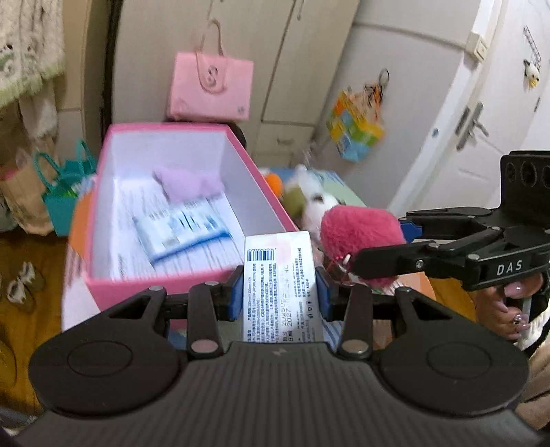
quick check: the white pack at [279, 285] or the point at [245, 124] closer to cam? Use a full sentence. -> Between the white pack at [279, 285] and the point at [245, 124], the one more in the foreground is the white pack at [279, 285].
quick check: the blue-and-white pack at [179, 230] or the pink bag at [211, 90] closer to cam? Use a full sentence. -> Between the blue-and-white pack at [179, 230] and the pink bag at [211, 90], the one more in the foreground is the blue-and-white pack.
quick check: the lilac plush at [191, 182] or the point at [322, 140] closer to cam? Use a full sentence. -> Between the lilac plush at [191, 182] and the point at [322, 140], the one more in the foreground is the lilac plush at [191, 182].
